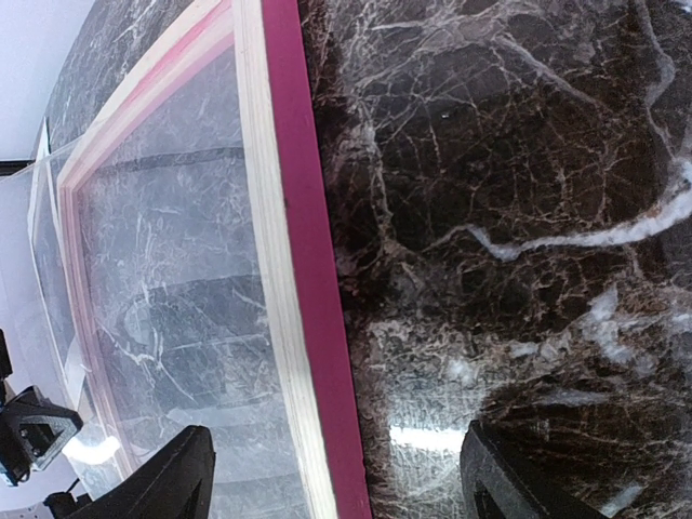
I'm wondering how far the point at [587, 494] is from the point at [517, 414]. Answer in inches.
Looks like 1.4 inches.
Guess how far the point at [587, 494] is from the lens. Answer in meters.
The camera is 0.075 meters from the point at [587, 494].
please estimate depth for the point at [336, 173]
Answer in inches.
The camera is 4.6 inches from the point at [336, 173].
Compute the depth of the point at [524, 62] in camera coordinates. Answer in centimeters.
Estimated at 7.6 centimeters.
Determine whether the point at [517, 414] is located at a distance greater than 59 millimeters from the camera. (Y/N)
Y
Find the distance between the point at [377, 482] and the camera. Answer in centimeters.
Its depth is about 12.1 centimeters.
